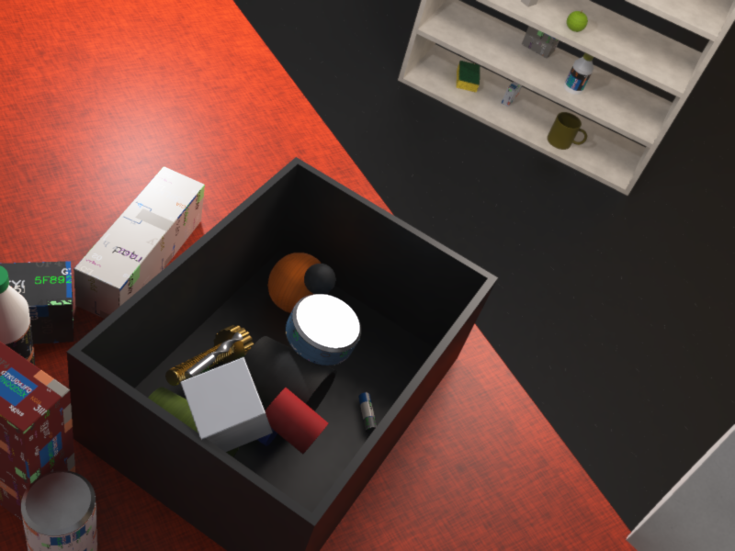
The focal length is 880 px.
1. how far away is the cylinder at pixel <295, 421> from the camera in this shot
0.950 m
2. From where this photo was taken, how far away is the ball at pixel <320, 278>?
1.089 m
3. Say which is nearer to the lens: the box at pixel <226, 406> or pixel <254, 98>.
the box at pixel <226, 406>
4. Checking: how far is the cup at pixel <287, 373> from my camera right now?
1.006 m
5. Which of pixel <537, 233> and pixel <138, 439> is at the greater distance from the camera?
pixel <537, 233>
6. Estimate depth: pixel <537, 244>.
2.648 m
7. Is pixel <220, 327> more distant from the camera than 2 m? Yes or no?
no
